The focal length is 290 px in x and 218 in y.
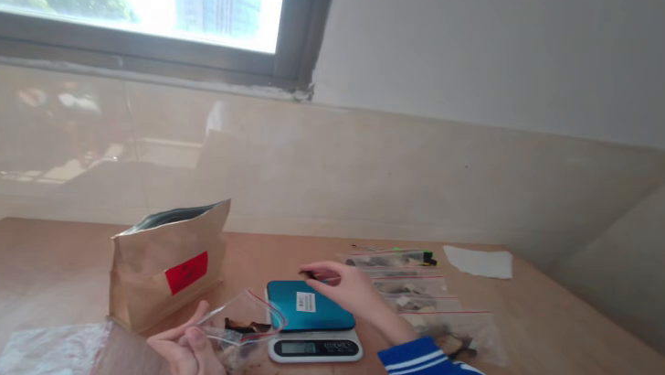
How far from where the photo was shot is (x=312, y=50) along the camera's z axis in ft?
1.81

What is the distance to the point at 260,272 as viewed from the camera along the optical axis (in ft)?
1.74

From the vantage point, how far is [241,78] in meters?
0.54

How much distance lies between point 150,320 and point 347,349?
28.7 centimetres

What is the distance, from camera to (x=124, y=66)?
1.596 feet

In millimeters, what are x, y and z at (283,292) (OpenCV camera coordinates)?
(-79, 229, 441)

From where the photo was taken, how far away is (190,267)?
0.34 m

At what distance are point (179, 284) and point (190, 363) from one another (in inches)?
6.09

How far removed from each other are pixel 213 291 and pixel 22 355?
0.836ft

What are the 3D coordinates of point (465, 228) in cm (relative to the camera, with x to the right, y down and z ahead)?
(33.3, 14.5, 79.1)

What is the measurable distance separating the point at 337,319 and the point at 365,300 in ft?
0.43

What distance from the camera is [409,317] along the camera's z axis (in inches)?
16.98

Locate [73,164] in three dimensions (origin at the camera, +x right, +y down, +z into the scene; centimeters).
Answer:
(-196.0, -24.8, 205.4)

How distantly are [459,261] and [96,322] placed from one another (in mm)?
739

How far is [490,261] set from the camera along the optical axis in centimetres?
72.4

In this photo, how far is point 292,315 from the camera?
39.6 cm

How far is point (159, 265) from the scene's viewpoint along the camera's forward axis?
0.30 m
